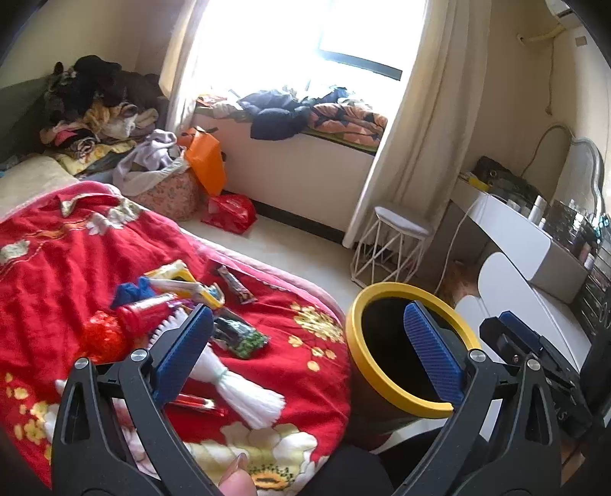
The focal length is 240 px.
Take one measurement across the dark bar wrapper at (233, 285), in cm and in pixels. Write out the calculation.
Real size ≈ 6.9 cm
Edge pixels: (217, 268), (250, 302)
Size in the image = sqrt((250 - 217)^2 + (302 - 268)^2) = 47 px
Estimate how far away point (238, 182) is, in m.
1.587
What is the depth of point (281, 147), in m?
1.408
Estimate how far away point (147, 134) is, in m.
1.250
